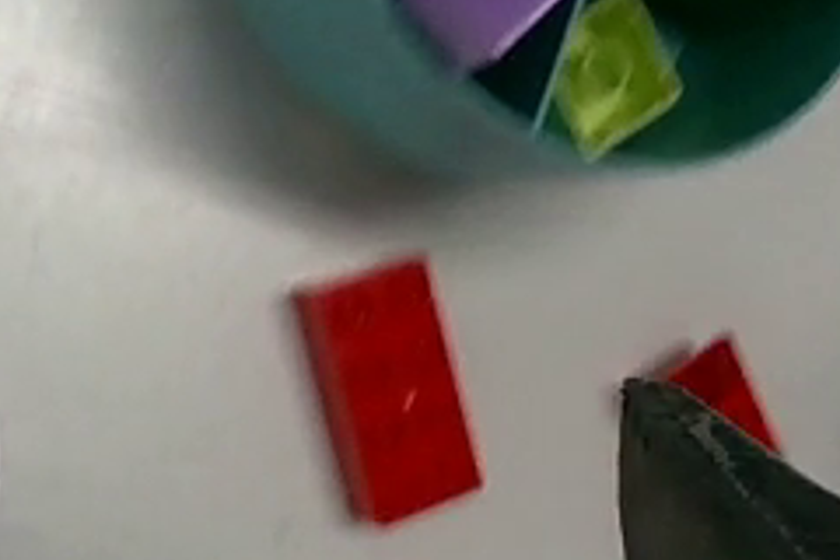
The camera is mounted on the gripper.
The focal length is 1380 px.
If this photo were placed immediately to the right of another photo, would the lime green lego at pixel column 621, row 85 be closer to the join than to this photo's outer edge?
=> No
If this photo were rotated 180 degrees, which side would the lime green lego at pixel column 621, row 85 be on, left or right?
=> Left
